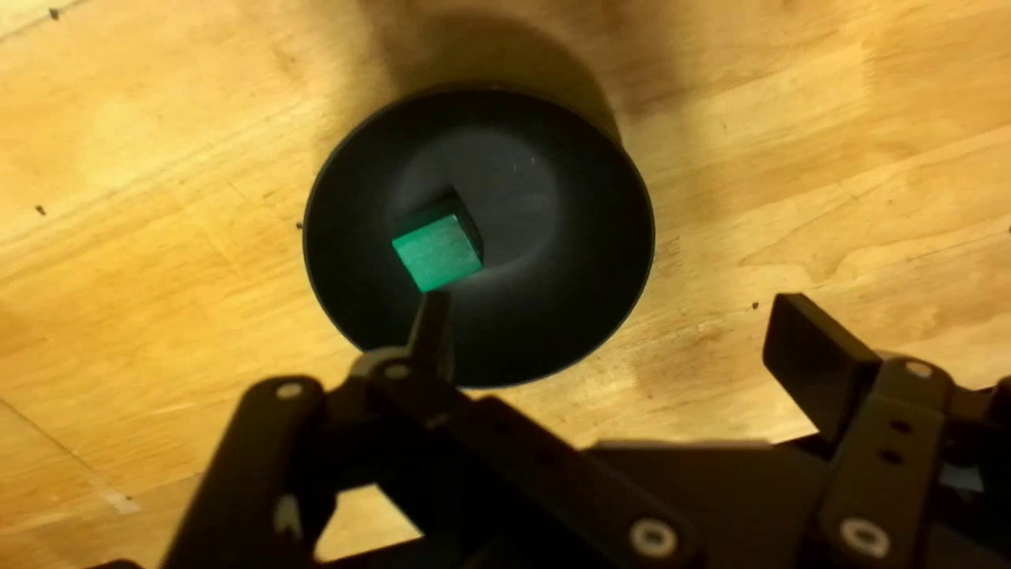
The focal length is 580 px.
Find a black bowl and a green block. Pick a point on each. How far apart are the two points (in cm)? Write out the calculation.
Black bowl: at (542, 176), depth ~ 34.1 cm
Green block: at (437, 251), depth ~ 34.2 cm
Gap across the image ~ 7.6 cm
Depth gap = 34.2 - 34.1 = 0.1 cm
Straight-line distance = sqrt(gap across the image**2 + depth gap**2) = sqrt(7.6**2 + 0.1**2) = 7.6 cm
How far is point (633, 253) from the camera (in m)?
0.331
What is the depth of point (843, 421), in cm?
12.7
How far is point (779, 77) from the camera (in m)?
0.318
